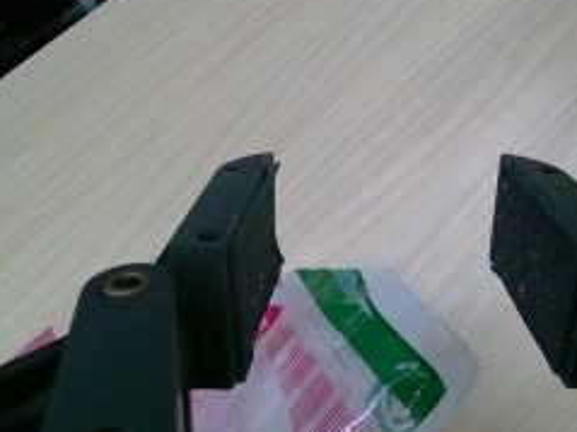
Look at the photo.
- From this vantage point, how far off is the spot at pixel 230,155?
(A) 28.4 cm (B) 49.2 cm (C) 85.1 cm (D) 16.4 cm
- (A) 28.4 cm
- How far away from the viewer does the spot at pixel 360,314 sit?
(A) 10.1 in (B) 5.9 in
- (B) 5.9 in
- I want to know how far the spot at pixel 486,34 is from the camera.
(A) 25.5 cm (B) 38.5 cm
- (A) 25.5 cm
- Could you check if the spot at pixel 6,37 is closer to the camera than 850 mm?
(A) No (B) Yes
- (A) No
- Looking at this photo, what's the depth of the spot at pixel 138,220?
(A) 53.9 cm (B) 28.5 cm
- (B) 28.5 cm
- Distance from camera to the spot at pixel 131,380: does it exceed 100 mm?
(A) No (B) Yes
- (A) No
